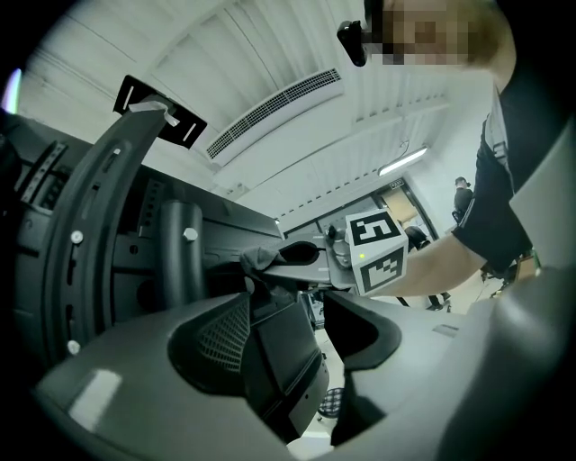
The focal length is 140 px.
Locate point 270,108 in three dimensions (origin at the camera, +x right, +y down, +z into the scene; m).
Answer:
(-0.133, -0.994, 0.912)

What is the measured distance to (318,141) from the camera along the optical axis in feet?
4.441

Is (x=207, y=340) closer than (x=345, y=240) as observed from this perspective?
Yes

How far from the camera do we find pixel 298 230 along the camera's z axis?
3.854m

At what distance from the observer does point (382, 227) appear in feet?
0.454

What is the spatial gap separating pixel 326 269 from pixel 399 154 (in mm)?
3716

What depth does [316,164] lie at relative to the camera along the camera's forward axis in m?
2.135

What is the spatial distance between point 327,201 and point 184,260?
3.410 m

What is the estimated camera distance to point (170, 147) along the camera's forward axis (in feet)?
3.494

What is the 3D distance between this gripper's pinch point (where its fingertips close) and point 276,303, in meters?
0.163

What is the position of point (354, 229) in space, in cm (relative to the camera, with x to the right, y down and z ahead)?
(8.4, 0.1, 15.9)

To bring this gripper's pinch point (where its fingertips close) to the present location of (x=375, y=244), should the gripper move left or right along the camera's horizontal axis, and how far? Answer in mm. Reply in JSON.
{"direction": "right", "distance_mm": 85}

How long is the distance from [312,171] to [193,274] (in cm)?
247.2

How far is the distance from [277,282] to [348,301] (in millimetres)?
124

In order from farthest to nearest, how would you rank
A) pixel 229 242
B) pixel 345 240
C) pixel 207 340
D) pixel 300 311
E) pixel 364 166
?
pixel 364 166
pixel 300 311
pixel 229 242
pixel 345 240
pixel 207 340

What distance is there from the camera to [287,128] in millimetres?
1107

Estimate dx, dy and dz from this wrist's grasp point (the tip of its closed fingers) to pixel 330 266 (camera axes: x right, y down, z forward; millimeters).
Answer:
(46, -7, 49)

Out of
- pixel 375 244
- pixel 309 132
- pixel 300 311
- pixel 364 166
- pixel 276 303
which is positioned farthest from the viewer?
pixel 364 166

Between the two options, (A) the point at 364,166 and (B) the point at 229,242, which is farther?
(A) the point at 364,166

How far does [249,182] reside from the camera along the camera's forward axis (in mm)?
1654

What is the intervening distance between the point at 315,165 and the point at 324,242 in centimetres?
227.5

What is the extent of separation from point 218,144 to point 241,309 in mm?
1440

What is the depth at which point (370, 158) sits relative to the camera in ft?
7.623

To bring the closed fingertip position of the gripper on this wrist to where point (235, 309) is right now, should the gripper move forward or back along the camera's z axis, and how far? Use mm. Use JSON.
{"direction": "back", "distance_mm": 40}

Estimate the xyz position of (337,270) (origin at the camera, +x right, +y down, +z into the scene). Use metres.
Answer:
(0.061, 0.051, 0.152)

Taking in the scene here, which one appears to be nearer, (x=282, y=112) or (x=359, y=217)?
(x=359, y=217)

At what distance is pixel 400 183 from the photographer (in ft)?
8.829
